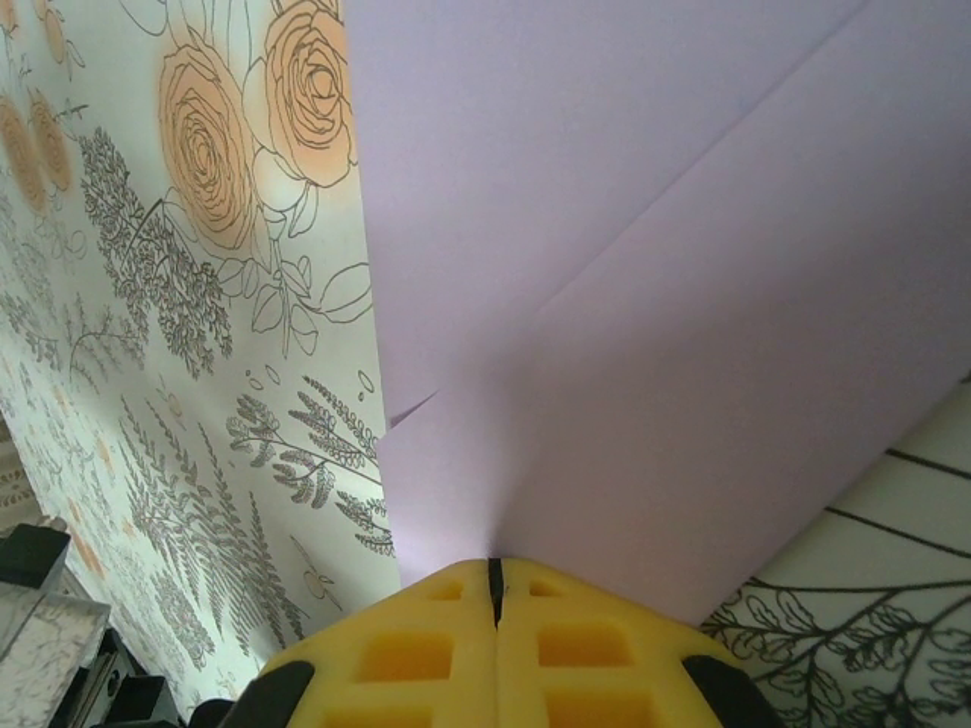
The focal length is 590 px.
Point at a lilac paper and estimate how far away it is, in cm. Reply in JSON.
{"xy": [769, 325], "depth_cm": 5.5}
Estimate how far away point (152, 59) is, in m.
0.12
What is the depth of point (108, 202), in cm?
16.4
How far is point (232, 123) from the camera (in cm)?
10.7
